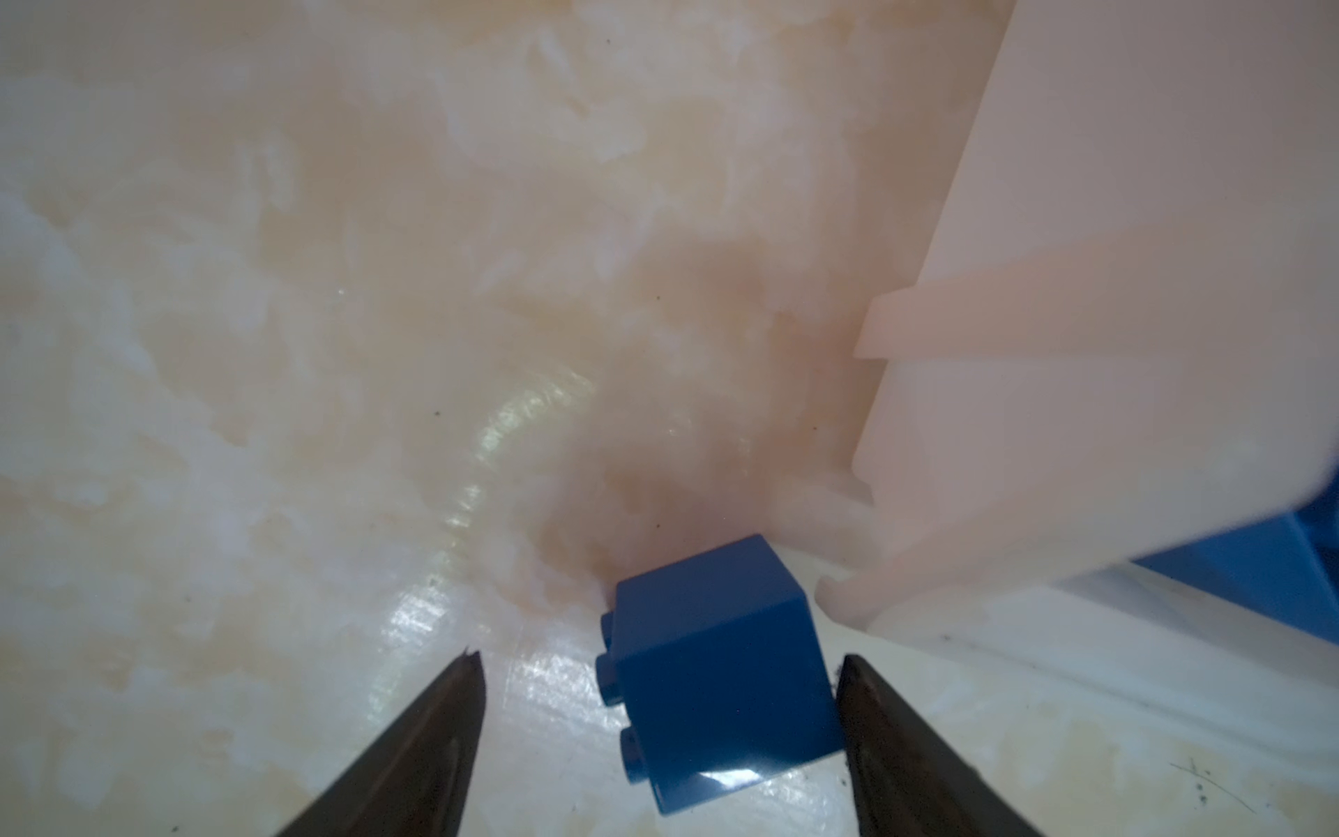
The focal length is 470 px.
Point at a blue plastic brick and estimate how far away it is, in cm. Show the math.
Location: (713, 669)
Opposite edges: (624, 704), (816, 638)
Span in pixels = √((816 - 624)² + (704 - 638)²) = 203 px
True span ≈ 3.8 cm
Depth = focal length × true span / span in pixels = 470 × 3.8 / 203 = 8.8 cm
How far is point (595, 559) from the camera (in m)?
0.117
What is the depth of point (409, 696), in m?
0.117
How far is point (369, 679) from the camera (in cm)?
11.6
